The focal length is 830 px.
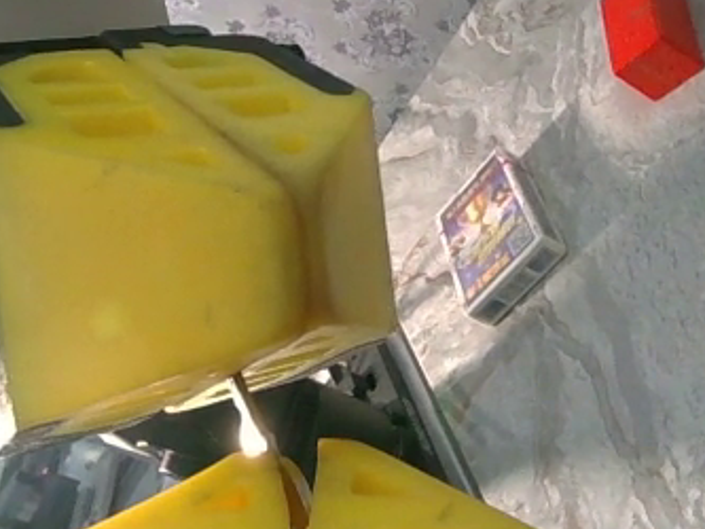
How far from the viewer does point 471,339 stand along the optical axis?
457 mm

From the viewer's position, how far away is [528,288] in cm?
42.9

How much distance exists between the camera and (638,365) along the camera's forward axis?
1.154ft

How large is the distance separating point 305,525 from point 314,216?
1.11 inches

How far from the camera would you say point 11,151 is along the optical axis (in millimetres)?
84

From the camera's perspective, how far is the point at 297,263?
0.08 meters

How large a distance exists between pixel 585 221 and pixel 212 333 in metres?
0.36

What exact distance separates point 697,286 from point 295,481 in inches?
11.60

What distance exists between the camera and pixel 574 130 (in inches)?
17.89

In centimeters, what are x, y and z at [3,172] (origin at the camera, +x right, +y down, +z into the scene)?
(-3.7, -1.0, 8.5)

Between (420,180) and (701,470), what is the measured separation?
1.025 feet

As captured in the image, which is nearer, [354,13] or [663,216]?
[663,216]

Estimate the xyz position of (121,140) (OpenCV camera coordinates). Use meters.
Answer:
(-0.025, -0.013, 0.088)

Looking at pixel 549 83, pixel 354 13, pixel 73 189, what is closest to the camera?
pixel 73 189

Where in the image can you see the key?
(248,413)

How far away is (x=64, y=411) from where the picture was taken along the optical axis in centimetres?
8.9

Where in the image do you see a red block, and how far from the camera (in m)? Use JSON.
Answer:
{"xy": [648, 28], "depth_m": 0.384}

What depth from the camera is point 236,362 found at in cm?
8.3

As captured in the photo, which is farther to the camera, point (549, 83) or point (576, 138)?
point (549, 83)

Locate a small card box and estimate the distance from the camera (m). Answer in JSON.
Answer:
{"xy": [504, 231], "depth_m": 0.438}
